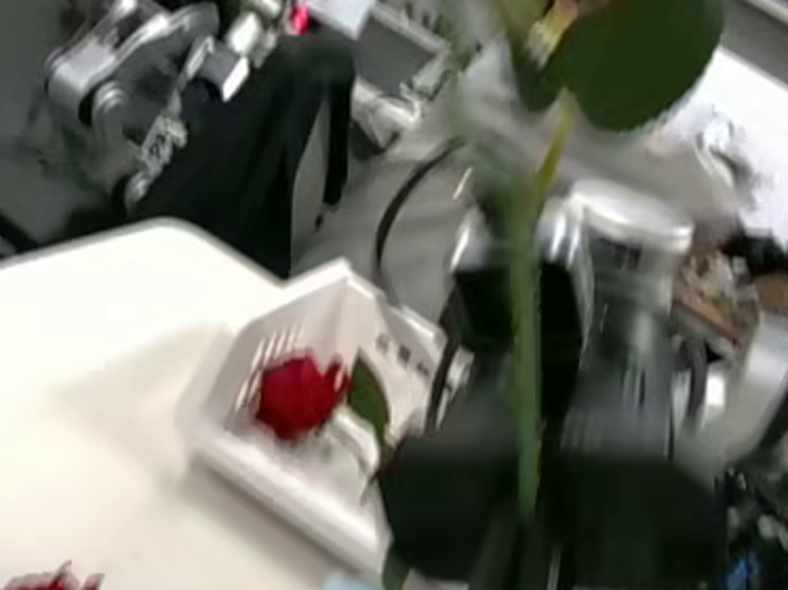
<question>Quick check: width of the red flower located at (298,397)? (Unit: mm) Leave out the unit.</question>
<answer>68</answer>
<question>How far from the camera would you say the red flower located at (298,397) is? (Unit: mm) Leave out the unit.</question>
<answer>696</answer>
